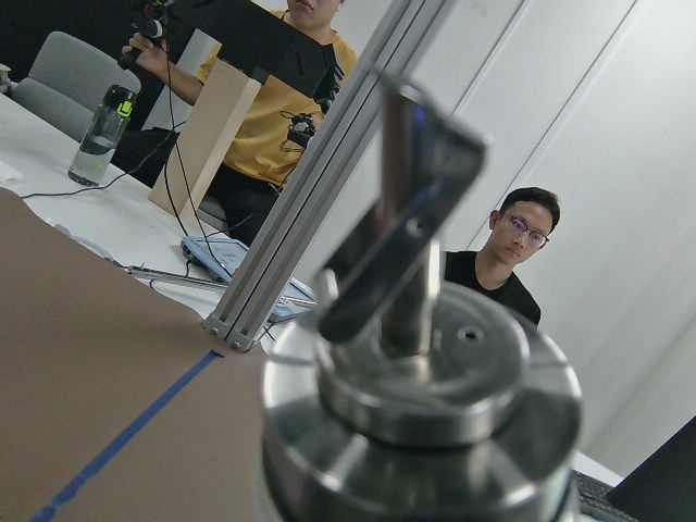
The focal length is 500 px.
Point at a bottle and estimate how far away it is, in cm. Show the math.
Pixel: (112, 114)
Opposite edges: (81, 182), (124, 87)
Span in the image = √((124 − 81)² + (182 − 87)²) = 104 px
True span ≈ 23.6 cm
Distance from the camera = focal length × true span / span in the image = 500 × 23.6 / 104 = 113.5 cm
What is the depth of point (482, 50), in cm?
234.3
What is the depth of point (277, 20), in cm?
117.2
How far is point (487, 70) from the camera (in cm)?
235.5
